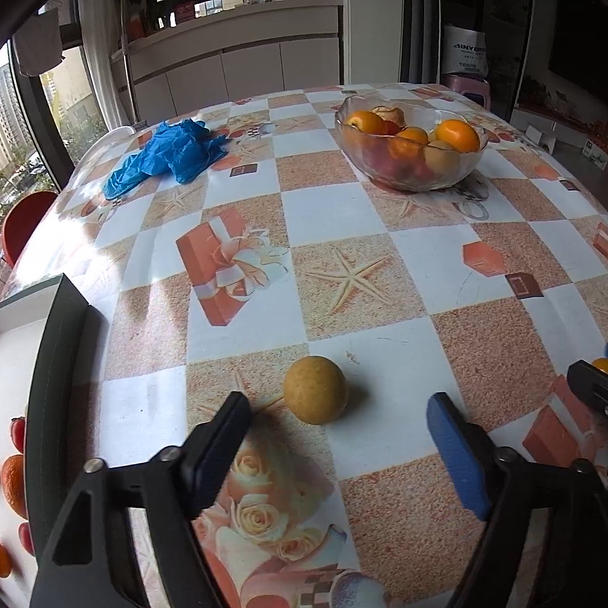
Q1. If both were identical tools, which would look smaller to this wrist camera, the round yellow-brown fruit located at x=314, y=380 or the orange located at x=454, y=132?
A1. the orange

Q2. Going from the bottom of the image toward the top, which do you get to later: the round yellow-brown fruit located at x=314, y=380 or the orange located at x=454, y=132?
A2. the orange

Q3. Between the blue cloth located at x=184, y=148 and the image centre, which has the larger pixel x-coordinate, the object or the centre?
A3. the centre

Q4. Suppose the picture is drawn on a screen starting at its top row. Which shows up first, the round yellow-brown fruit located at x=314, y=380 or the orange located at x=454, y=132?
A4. the orange

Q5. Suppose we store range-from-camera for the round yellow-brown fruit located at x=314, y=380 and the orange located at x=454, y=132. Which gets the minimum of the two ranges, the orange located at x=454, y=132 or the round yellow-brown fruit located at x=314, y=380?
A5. the round yellow-brown fruit

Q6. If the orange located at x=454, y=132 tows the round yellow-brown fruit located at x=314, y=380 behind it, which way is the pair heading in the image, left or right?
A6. right

